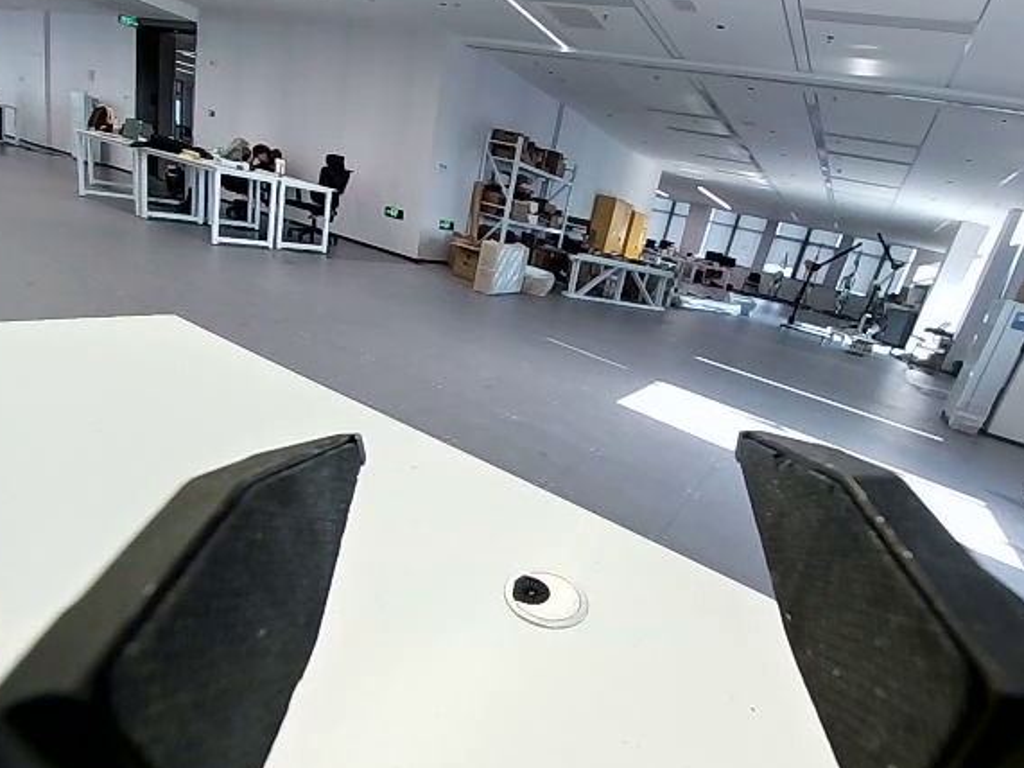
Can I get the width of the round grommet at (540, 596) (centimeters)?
approx. 5.5 cm

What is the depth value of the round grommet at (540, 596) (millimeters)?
approx. 368 mm

